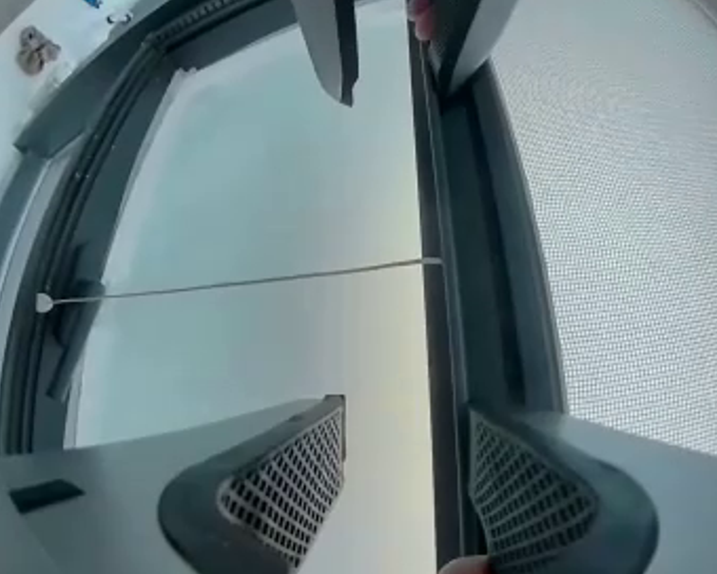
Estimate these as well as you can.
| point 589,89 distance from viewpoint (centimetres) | 18.5 |
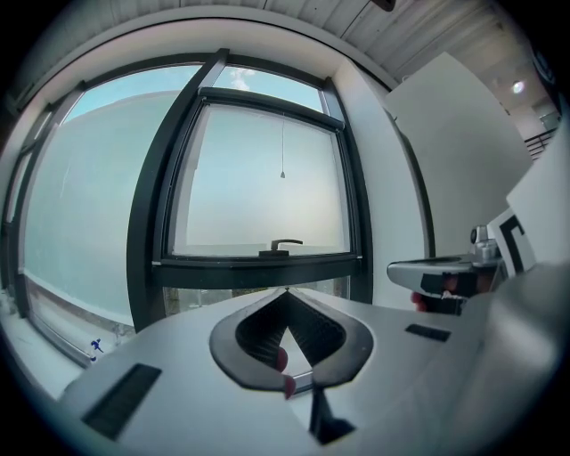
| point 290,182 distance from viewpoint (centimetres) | 61.8 |
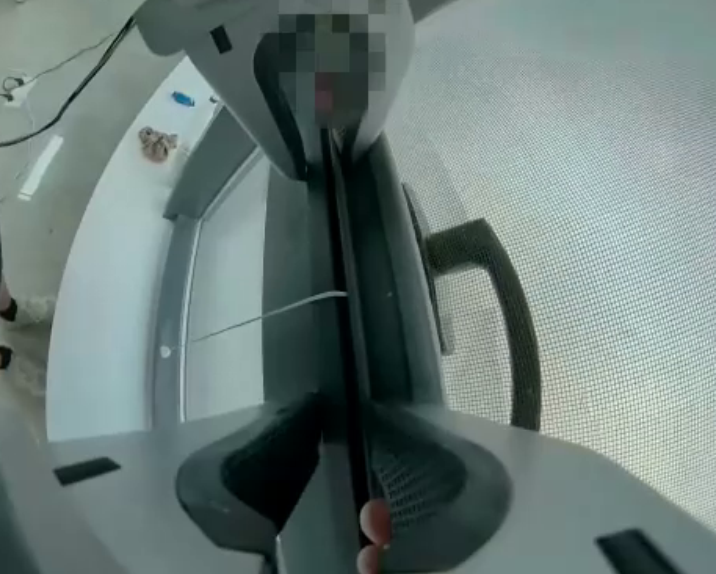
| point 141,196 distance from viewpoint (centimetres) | 51.8 |
